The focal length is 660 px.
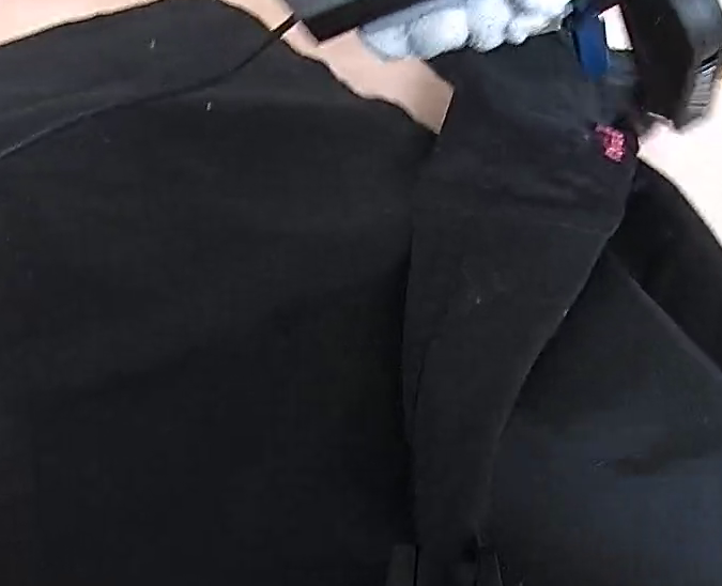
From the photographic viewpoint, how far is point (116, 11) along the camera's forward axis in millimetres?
348

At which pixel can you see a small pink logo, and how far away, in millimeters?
(613,141), 220 millimeters

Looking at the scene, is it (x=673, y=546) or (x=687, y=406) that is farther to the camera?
(x=687, y=406)

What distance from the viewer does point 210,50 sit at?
31.1cm

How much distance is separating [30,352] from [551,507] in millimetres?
144

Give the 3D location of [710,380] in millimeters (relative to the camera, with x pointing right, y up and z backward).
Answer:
(104, -23, -176)

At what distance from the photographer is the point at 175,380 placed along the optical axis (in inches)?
6.55

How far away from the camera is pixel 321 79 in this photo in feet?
0.972

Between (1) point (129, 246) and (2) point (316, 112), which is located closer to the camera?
(1) point (129, 246)

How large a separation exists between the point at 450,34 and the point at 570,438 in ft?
0.405

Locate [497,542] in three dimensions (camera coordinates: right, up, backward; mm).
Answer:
(30, -55, -137)

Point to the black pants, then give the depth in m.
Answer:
(172, 323), 0.181 m

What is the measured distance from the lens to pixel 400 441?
156mm

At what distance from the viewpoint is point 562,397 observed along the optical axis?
169 mm

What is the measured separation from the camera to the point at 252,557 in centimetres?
13.4

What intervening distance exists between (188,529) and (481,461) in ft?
0.227

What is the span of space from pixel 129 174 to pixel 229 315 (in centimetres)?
8.5

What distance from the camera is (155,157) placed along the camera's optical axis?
0.788ft

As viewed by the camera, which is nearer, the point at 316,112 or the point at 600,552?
the point at 600,552
